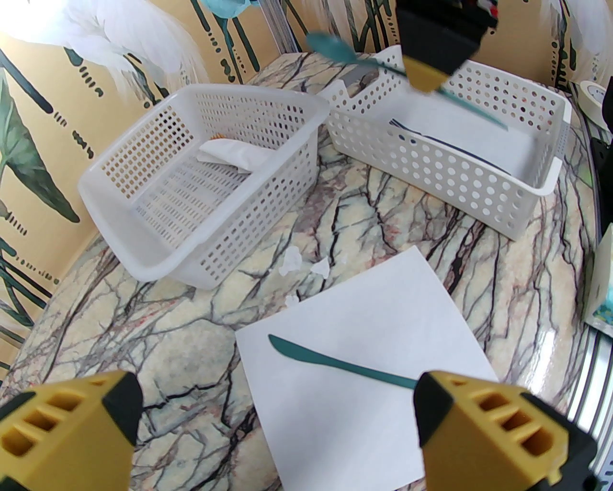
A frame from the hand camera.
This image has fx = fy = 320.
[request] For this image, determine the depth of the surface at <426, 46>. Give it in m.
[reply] 0.156 metres
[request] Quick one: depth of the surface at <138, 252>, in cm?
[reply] 29.8 centimetres
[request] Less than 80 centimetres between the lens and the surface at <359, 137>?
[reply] Yes
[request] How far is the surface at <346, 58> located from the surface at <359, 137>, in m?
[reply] 0.133 metres
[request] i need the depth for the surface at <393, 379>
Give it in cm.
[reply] 22.7 centimetres
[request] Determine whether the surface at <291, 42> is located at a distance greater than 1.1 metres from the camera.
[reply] No
